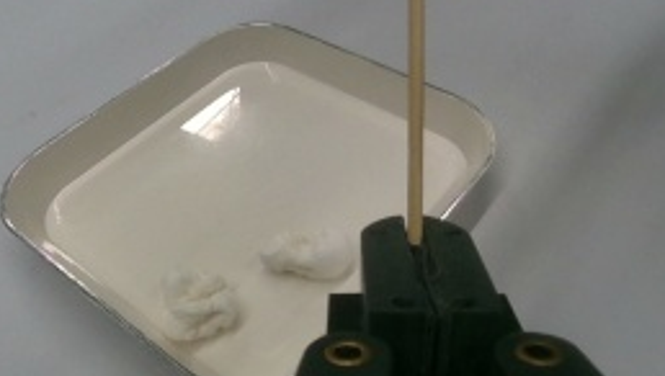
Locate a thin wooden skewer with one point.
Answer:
(413, 78)

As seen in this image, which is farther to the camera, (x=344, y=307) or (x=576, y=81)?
(x=576, y=81)

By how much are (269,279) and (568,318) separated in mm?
104

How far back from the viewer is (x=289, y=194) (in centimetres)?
22.6

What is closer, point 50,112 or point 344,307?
point 344,307

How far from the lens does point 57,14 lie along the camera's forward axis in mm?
337

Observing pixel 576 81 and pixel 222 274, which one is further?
pixel 576 81

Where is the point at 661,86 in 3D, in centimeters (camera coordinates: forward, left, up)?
(25.8, -15.3, 4.7)

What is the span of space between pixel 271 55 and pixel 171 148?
0.071m

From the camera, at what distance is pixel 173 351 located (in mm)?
177

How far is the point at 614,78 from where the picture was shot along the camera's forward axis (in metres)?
0.263

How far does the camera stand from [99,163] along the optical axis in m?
0.244

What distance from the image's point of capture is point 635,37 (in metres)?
0.284

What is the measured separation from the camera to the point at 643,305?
183mm

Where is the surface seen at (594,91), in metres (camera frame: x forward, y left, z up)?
(0.259, -0.122, 0.045)

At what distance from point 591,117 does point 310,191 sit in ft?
0.427

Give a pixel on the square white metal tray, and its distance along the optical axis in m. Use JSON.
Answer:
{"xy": [104, 127], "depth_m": 0.244}

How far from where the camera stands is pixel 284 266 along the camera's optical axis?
20.0cm

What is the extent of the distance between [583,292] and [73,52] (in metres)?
0.277
